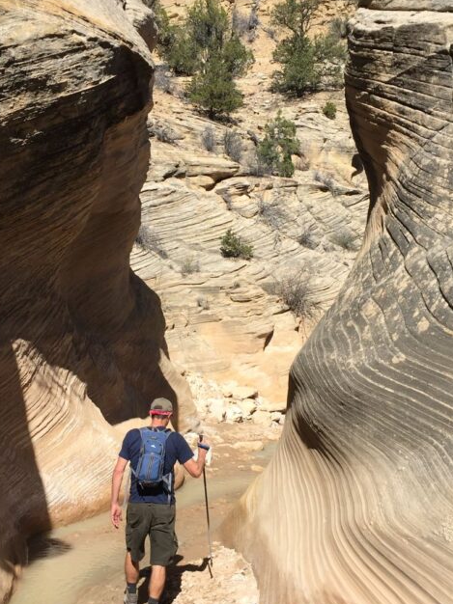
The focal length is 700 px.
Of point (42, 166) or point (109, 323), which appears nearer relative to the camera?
point (42, 166)

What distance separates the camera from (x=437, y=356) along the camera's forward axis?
11.7ft

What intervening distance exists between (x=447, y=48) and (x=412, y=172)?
2.44 ft

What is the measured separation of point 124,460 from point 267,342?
7167 mm

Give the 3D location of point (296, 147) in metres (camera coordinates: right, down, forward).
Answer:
(1.70, -3.82, 17.41)

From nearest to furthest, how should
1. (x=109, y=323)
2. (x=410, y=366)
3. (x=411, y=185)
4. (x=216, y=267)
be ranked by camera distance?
(x=410, y=366)
(x=411, y=185)
(x=109, y=323)
(x=216, y=267)

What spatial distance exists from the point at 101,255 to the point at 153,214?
4.27 meters

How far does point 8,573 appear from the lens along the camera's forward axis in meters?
4.70

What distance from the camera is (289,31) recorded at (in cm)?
2534

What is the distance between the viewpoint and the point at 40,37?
4557mm

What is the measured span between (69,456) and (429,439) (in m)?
3.77

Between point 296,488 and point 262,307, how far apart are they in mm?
6910

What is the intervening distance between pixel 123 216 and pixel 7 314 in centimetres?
222

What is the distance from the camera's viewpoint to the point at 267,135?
697 inches

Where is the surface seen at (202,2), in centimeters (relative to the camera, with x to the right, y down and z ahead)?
(-82, -1010, 2374)

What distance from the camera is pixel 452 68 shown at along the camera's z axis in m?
4.20

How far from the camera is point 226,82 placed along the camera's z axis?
18146mm

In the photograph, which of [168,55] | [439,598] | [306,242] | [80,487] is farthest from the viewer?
[168,55]

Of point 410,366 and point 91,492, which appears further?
point 91,492

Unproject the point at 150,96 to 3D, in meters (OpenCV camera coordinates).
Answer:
(-0.68, -1.82, 6.23)

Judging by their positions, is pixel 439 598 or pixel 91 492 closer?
pixel 439 598

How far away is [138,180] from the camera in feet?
24.9

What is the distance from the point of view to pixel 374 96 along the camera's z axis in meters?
4.97
